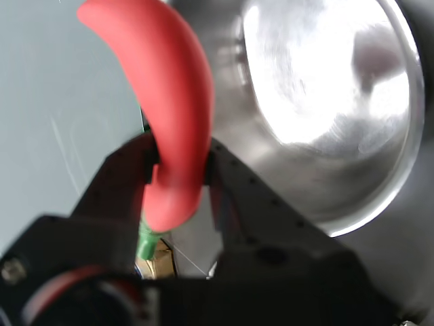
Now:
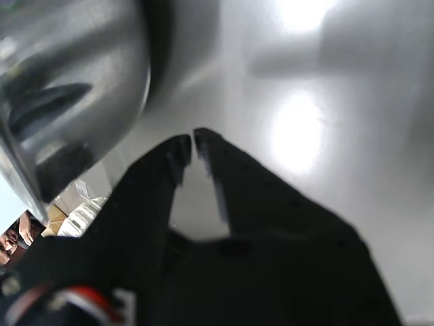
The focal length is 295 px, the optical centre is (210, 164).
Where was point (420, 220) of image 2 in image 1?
out of view
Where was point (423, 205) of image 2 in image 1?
out of view
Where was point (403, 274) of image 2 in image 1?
out of view
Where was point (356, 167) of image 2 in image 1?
out of view
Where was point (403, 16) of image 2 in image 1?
out of view
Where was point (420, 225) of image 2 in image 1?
out of view
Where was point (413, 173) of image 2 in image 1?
out of view
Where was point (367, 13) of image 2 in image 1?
out of view
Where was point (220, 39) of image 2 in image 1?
out of view
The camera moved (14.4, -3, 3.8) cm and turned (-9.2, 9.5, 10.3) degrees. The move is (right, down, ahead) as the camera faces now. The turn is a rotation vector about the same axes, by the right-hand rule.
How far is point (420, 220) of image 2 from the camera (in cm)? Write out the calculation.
In image 1: out of view, so can't triangulate
Estimated depth: about 12.0 cm
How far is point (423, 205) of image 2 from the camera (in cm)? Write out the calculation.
In image 1: out of view, so can't triangulate
Estimated depth: about 11.4 cm
